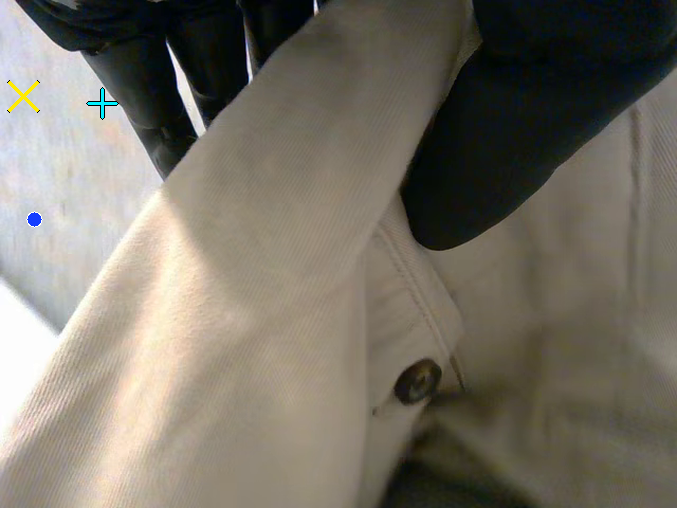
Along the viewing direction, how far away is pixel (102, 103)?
52.2 cm
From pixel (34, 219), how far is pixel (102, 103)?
16.8 cm
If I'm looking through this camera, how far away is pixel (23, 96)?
52.3 cm
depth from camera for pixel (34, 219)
51.0 cm
